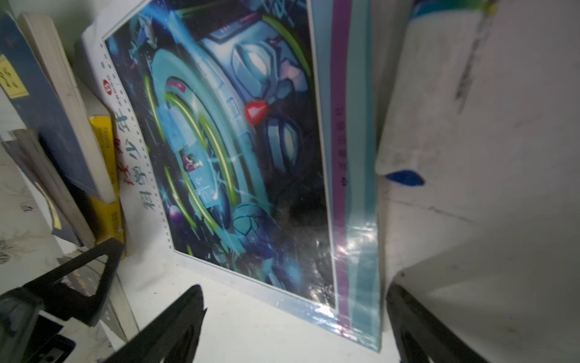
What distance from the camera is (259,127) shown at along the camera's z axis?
0.102 metres

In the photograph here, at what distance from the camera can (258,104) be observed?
0.098 meters

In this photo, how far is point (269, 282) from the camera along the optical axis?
13.5cm

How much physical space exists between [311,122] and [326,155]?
14 mm

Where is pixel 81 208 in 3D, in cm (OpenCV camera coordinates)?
(-25.8, 3.3, 24.6)

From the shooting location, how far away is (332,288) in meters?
0.110

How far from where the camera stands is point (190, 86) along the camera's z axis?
0.118 meters

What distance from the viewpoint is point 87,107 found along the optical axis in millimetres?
166

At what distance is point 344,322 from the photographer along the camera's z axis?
112mm

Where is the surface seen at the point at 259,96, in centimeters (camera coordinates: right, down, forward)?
(-1.6, -3.7, 9.7)

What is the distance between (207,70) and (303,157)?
0.069 metres

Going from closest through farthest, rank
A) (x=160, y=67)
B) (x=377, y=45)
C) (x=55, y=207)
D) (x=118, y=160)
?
(x=377, y=45), (x=160, y=67), (x=118, y=160), (x=55, y=207)

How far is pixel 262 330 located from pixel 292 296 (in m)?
0.059

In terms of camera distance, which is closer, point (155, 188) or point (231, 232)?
point (231, 232)

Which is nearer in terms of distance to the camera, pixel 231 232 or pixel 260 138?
pixel 260 138

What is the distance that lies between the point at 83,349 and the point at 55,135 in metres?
0.661

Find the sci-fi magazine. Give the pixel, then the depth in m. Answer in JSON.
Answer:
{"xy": [239, 141], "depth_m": 0.111}

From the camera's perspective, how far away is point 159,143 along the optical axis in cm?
15.3
